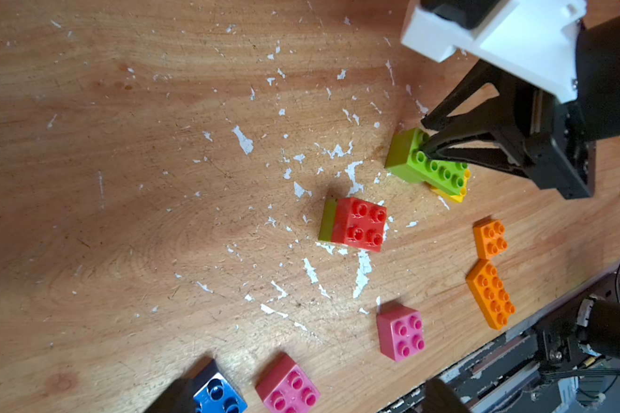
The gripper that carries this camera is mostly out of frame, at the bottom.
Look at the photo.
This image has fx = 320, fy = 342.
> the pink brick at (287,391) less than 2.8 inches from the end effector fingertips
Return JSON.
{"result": false}
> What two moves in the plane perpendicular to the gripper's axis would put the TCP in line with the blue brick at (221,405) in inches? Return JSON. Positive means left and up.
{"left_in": 2, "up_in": -4}
